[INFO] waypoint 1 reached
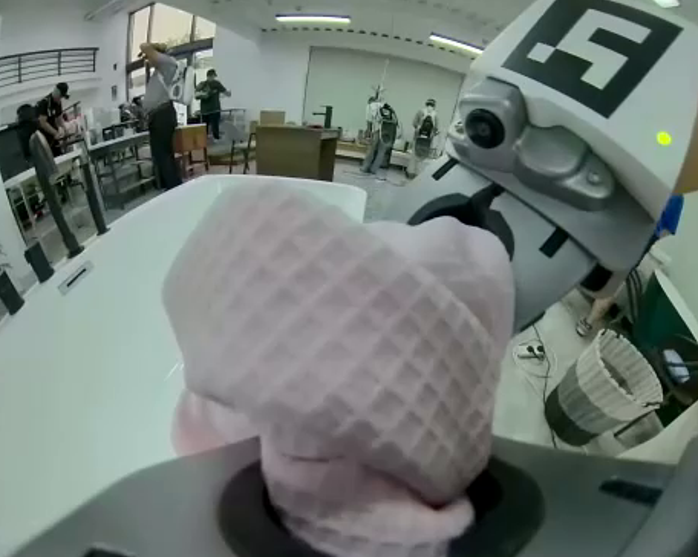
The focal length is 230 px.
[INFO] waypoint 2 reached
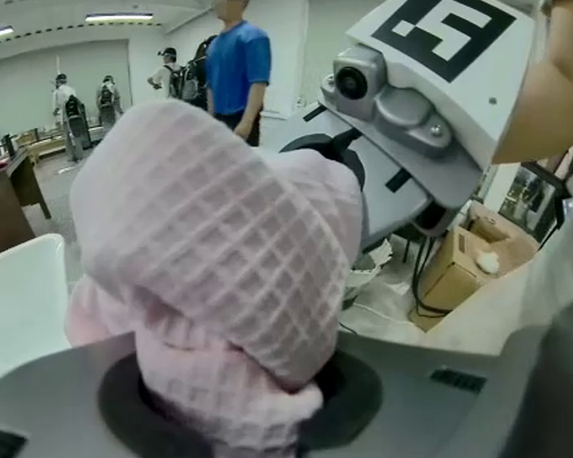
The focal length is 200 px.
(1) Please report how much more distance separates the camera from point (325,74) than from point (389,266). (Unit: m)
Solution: 0.81 meters
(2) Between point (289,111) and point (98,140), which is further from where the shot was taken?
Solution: Point (98,140)
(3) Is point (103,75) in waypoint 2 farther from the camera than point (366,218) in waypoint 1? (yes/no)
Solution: Yes
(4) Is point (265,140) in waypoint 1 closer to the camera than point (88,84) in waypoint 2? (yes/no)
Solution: Yes
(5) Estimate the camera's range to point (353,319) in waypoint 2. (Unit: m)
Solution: 1.13 meters
